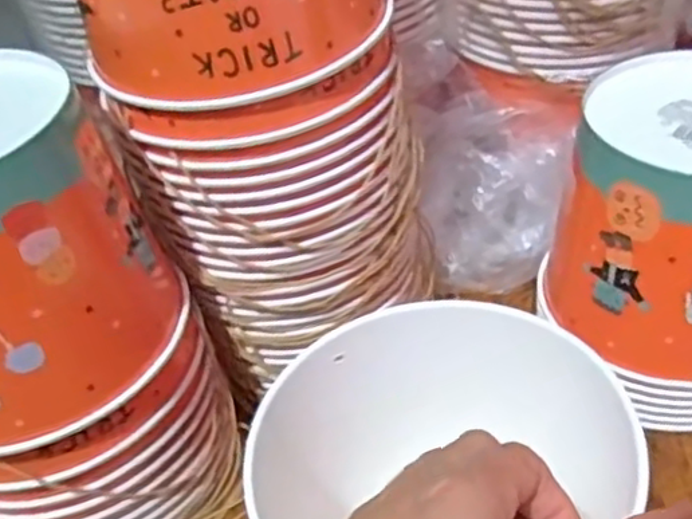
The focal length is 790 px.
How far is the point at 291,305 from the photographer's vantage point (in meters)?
0.47

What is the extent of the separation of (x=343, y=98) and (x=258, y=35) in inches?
2.32

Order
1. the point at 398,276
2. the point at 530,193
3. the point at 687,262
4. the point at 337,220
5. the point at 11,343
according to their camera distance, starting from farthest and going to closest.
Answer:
the point at 530,193
the point at 398,276
the point at 337,220
the point at 687,262
the point at 11,343

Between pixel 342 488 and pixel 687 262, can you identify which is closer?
pixel 342 488

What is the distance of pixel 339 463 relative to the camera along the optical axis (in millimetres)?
364

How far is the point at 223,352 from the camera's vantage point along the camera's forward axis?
51.1 cm

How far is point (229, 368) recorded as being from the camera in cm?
51.2

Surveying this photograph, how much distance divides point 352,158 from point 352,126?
18mm

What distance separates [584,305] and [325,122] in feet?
0.61

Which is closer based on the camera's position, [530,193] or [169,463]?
[169,463]

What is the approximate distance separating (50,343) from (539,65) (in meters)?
0.36

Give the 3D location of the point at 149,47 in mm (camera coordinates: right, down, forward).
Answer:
(-92, -100, 384)

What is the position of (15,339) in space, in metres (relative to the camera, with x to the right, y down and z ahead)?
(-0.146, 0.036, 0.360)

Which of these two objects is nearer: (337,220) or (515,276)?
(337,220)

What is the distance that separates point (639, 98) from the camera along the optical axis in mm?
438

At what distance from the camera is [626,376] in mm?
449

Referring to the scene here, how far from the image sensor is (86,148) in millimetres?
369

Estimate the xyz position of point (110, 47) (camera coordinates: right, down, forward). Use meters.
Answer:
(-0.114, -0.103, 0.399)

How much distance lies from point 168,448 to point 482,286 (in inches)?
9.40

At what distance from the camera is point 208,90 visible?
38.8 centimetres

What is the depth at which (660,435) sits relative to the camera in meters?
0.47

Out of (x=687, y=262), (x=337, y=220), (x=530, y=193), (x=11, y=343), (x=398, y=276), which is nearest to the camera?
(x=11, y=343)

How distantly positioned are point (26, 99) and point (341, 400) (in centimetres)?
20.2
